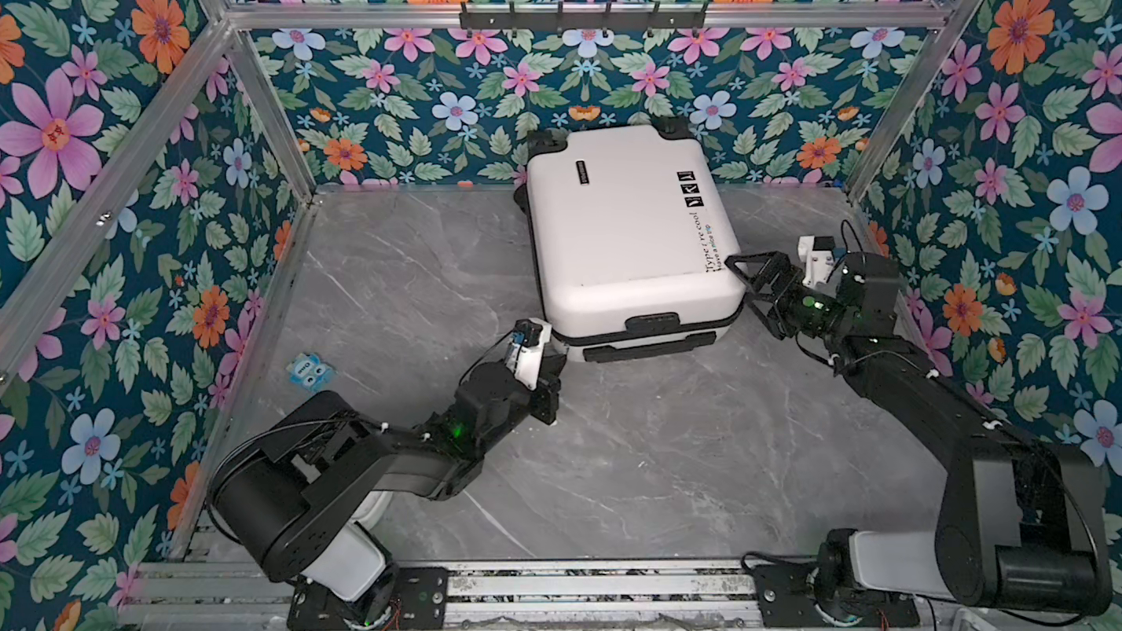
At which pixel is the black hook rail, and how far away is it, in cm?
(511, 17), 93.7 cm
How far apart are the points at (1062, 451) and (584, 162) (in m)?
0.68
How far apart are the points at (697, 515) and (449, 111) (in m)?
0.81
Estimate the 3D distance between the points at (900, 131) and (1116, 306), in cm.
49.8
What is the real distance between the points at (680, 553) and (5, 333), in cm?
82.0
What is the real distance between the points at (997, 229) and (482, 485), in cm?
87.4
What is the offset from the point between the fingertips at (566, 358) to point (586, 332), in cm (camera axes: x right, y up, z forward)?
2.9, 4.2, -1.4
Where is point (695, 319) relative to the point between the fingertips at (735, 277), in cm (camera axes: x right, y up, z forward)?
-5.9, -6.3, 0.1
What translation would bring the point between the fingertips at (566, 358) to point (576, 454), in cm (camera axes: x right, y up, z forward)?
1.4, -14.6, 0.2
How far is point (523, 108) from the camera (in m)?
1.11
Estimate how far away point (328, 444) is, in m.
0.52
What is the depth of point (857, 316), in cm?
68.7
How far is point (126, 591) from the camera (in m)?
0.76
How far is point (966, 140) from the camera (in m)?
0.94
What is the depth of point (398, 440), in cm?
55.9
